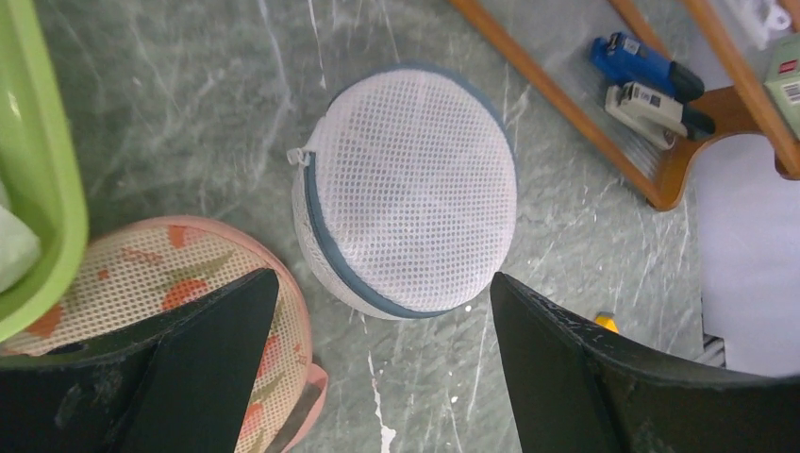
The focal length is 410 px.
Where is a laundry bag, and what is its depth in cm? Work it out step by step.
Location: (404, 192)
Edges: (392, 67), (416, 317)
Apparent size = √((416 − 392)² + (317 − 67)²) = 251 px
Physical size ≈ 15.0 cm
Distance from the camera = focal length × physical size / apparent size = 410 × 15.0 / 251 = 24.5 cm
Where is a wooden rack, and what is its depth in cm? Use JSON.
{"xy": [724, 101], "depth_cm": 54.0}
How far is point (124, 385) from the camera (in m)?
0.068
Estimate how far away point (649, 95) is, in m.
0.478
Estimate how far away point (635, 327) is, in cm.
57.8
